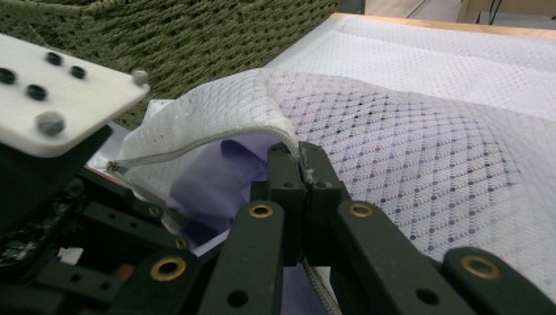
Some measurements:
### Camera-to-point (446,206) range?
116 millimetres

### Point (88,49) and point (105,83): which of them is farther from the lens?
point (88,49)

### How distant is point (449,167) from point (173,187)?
142 millimetres

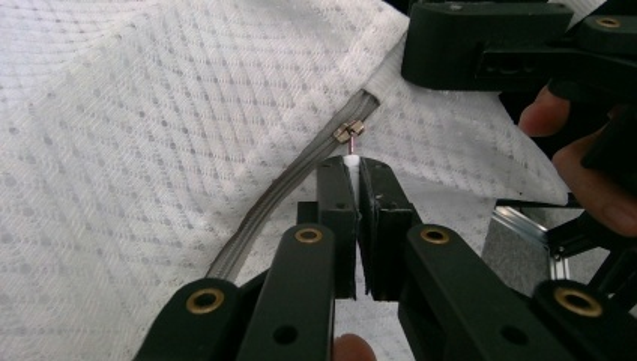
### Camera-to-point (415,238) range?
69 millimetres

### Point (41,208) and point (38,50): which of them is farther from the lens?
point (38,50)

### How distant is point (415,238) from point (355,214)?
15 millimetres

